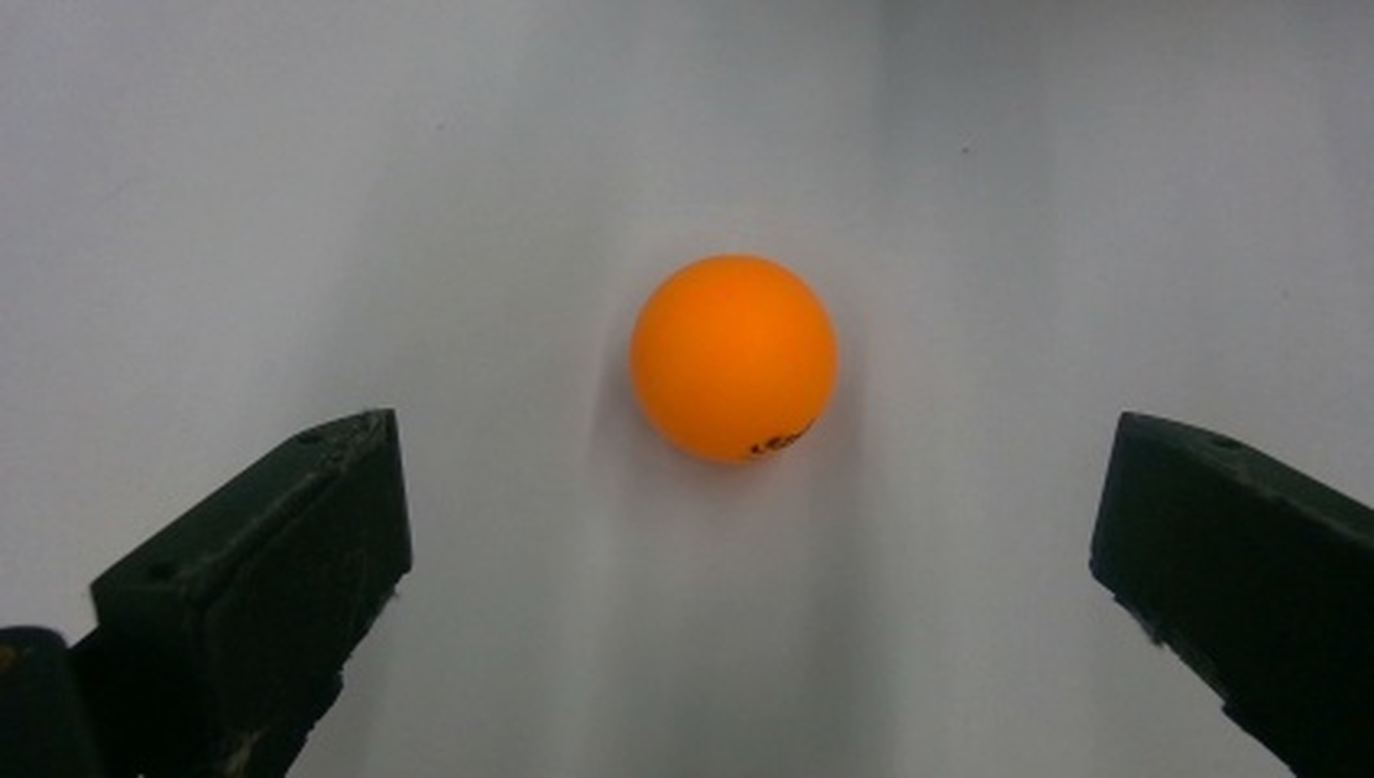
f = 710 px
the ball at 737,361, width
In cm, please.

3.9 centimetres

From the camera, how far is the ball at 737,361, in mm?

123 millimetres

